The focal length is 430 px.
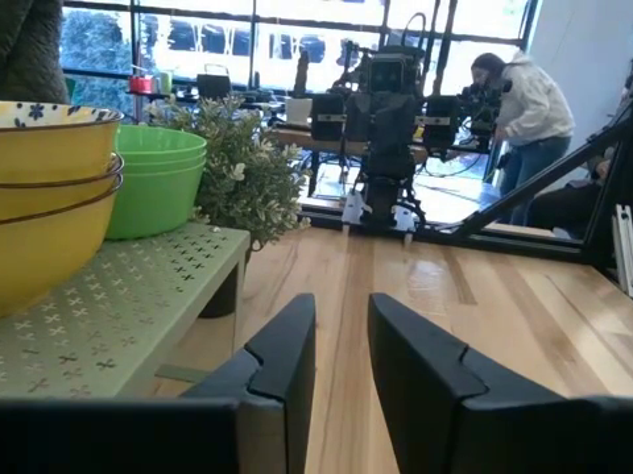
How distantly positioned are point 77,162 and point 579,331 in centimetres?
54.5

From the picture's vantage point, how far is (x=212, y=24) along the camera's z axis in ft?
13.056

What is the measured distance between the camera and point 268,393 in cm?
5.8

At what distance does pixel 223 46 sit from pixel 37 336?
14.294ft

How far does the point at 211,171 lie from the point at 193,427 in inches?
13.41

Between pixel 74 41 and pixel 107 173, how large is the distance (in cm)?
501.6

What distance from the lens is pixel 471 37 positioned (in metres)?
3.485

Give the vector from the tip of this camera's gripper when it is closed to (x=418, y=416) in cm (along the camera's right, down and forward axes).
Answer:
(1.0, 1.0, -3.7)

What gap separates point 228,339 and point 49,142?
0.302 m

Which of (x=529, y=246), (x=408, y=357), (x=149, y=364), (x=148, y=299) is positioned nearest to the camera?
(x=408, y=357)

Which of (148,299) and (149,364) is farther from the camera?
(148,299)

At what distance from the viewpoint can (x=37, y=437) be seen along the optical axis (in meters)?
0.035

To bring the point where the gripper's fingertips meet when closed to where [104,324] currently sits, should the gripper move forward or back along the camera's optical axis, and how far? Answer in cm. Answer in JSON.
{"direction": "forward", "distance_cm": 7.1}

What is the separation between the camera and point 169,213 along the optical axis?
0.925 feet

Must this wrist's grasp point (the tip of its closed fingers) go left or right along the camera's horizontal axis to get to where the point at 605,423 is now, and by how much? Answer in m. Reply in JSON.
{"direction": "right", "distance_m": 0.017}

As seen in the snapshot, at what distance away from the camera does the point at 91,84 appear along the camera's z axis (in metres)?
4.300

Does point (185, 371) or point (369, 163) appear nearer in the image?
point (185, 371)

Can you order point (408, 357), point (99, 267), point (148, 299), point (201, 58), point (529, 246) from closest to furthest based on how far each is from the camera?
point (408, 357) < point (148, 299) < point (99, 267) < point (529, 246) < point (201, 58)

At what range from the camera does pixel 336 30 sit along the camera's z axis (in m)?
3.872

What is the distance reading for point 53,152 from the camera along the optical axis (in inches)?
5.72

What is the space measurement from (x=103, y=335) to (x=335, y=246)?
519mm

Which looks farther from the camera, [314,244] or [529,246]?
[529,246]

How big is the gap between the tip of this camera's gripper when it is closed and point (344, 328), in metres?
0.352

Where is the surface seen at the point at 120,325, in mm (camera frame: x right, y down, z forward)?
(-85, 39, 181)

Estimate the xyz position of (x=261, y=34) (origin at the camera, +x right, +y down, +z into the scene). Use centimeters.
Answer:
(-51.2, -188.2, 396.3)

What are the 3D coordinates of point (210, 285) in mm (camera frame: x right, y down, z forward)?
(-60, 27, 238)

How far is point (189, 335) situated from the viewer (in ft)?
1.349
